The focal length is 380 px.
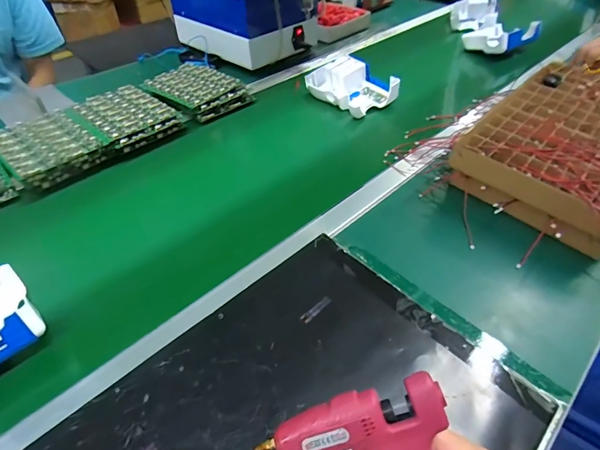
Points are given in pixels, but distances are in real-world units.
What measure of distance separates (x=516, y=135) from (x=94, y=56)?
1.473 metres

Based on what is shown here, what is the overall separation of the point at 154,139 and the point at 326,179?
0.505 m

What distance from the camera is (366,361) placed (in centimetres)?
43.6

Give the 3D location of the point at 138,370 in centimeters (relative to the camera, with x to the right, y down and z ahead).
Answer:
(-18.1, 16.4, 43.1)

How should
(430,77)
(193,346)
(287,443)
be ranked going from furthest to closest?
(430,77) → (193,346) → (287,443)

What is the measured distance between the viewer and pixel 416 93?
155.2 centimetres

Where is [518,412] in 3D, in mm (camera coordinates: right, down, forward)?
(231, 198, 406)

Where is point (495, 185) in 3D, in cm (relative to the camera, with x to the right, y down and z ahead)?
(30.1, -6.1, 59.2)

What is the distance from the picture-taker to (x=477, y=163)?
58.8 cm

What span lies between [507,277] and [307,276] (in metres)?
0.284

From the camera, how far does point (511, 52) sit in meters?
1.111

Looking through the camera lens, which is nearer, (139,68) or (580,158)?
(580,158)

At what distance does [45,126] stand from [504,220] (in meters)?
0.834

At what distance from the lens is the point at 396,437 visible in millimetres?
311

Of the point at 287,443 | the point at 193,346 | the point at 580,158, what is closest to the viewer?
the point at 287,443

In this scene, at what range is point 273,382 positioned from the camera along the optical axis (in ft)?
1.380

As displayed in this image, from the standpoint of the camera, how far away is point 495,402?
41.5 cm

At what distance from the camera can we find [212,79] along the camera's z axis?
34.73 inches

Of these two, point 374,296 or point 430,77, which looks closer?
point 374,296

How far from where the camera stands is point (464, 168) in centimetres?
61.3

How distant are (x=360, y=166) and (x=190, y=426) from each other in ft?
2.601

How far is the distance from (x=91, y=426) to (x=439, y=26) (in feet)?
4.696

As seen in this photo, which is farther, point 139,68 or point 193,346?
point 139,68
